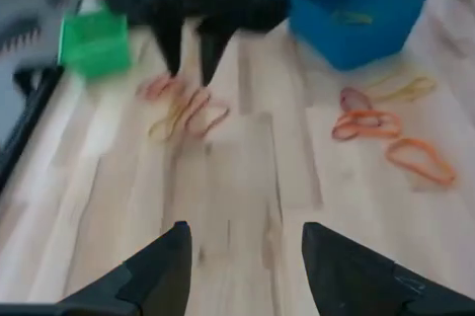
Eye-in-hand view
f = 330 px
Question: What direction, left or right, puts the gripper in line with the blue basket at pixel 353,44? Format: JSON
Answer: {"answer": "right"}

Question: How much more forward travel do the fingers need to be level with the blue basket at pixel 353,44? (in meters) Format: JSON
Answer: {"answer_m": 0.36}

